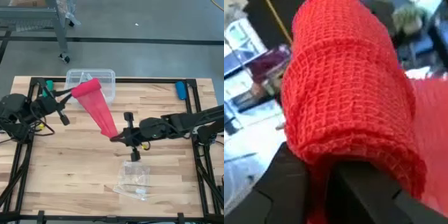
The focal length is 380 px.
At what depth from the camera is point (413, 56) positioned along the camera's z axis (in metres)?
2.881

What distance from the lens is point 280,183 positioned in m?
0.076

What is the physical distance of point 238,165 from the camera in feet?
14.513

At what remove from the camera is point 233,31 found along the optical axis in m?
4.006

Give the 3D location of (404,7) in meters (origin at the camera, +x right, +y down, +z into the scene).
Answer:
(0.357, -0.559, 2.039)

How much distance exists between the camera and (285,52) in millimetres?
2810

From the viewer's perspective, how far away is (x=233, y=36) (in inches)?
159.09

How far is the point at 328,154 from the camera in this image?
3.57 inches

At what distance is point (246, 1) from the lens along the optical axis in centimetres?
377.0

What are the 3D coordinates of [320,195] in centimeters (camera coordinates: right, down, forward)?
(-0.4, 2.0, 8.9)

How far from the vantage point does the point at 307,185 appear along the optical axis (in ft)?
0.248

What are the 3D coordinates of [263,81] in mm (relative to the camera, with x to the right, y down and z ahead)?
(-539, -226, 2705)
